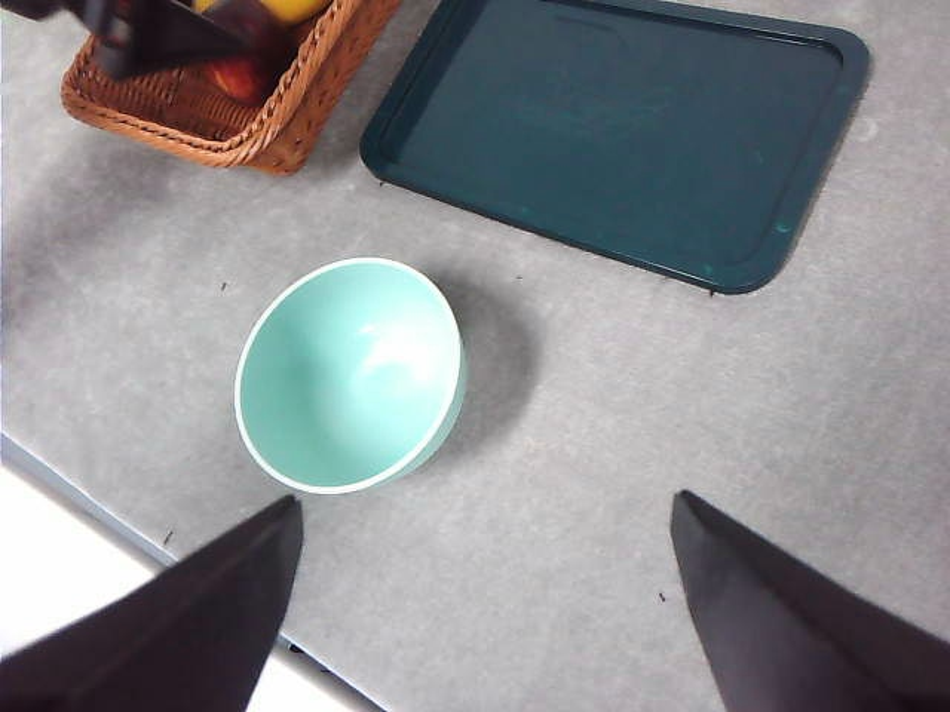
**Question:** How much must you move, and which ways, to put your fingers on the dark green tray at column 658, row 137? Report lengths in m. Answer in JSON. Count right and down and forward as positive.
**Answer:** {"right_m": 0.096, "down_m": -0.049, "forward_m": 0.293}

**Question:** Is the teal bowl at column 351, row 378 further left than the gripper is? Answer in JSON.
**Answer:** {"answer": true}

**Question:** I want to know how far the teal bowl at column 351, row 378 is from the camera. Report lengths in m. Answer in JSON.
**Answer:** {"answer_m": 0.382}

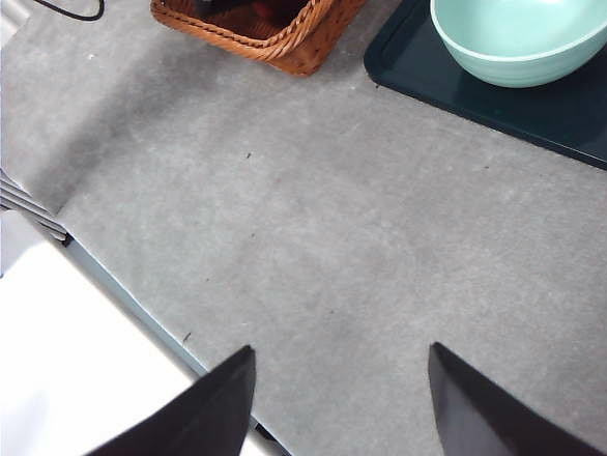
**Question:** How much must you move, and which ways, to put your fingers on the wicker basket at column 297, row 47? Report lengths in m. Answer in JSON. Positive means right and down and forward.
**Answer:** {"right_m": -0.032, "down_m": -0.085, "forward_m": 0.276}

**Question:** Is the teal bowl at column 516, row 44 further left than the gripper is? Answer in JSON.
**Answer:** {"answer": false}

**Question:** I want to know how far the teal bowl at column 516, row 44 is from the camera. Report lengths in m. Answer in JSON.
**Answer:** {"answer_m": 0.340}

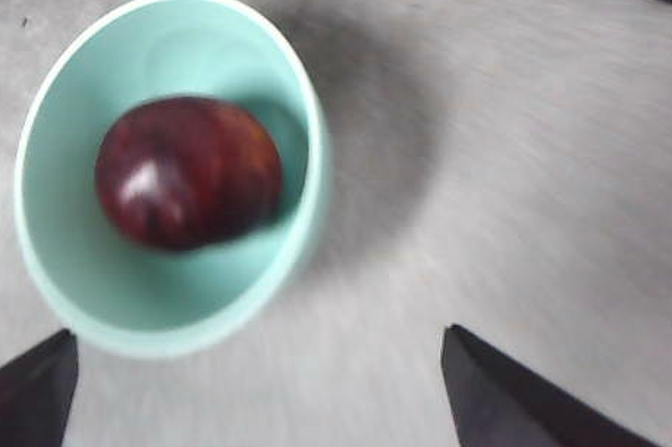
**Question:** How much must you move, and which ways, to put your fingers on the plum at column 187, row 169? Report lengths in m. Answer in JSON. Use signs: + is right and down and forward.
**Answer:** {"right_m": -0.024, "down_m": -0.002, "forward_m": 0.094}

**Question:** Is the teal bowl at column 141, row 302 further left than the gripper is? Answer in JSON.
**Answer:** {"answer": true}

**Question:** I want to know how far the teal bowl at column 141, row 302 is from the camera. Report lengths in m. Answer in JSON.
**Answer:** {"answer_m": 0.244}

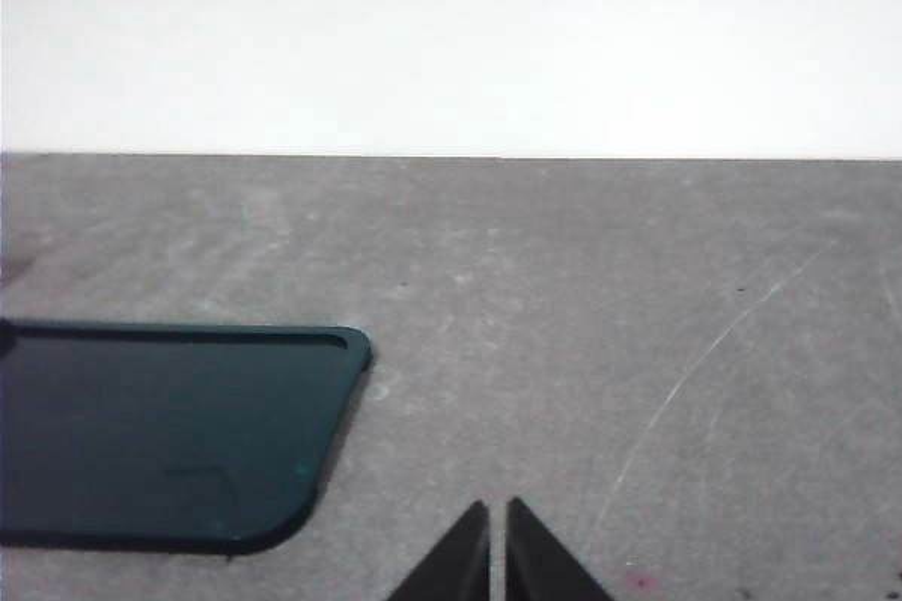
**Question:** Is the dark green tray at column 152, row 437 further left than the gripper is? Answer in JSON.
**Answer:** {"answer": true}

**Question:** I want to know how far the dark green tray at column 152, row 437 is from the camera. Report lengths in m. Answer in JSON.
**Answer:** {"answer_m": 0.323}

